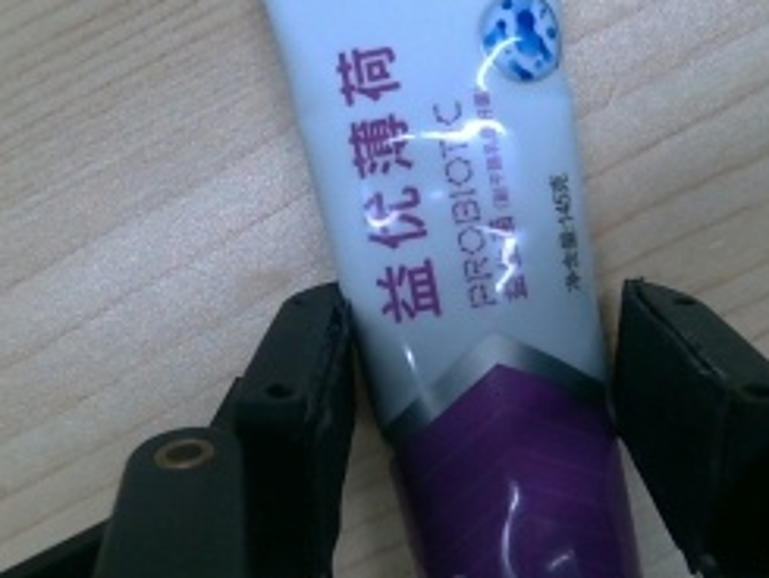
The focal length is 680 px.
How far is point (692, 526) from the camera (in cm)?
7.3
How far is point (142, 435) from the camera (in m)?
0.116
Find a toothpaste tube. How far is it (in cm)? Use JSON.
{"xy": [462, 237], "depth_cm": 8.2}
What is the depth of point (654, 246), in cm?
11.0
